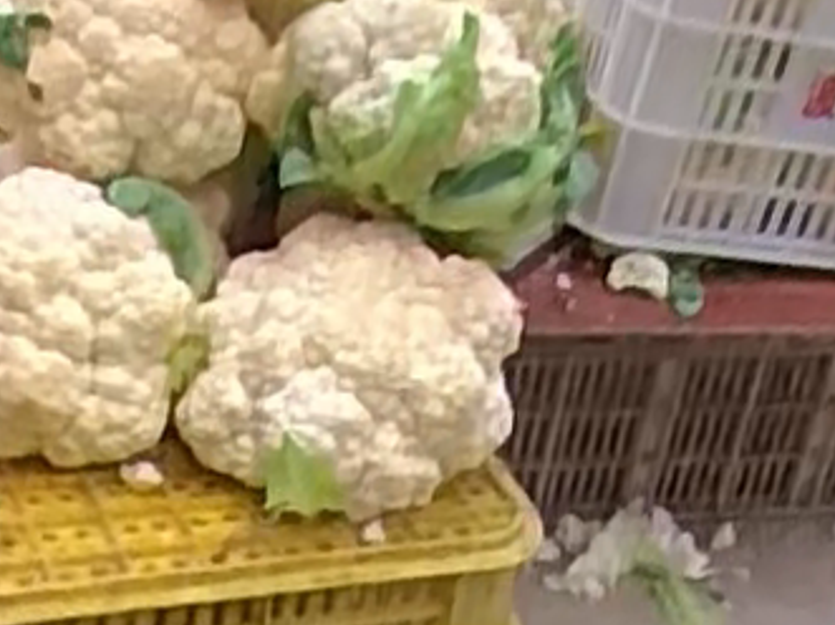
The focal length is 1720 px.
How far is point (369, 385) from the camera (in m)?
0.947
